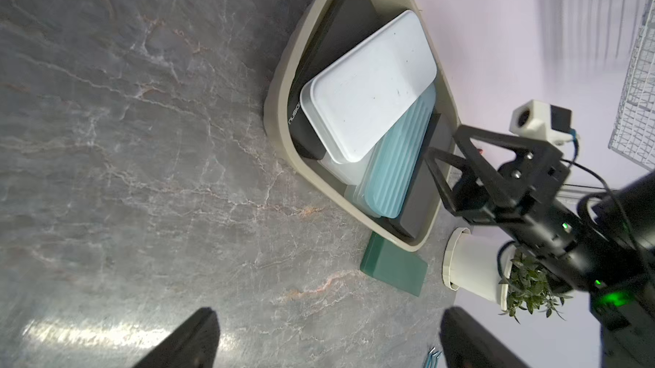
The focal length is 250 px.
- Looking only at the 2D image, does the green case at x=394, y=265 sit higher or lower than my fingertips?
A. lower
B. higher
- B
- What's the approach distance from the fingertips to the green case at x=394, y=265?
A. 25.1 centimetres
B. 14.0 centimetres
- A
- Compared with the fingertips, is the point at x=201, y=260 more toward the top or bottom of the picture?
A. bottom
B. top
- B
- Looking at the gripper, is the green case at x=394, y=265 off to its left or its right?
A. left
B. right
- B
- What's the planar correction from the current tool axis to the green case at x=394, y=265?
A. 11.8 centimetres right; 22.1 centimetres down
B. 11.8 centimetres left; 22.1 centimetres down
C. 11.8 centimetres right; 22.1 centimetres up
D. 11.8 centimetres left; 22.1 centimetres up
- A
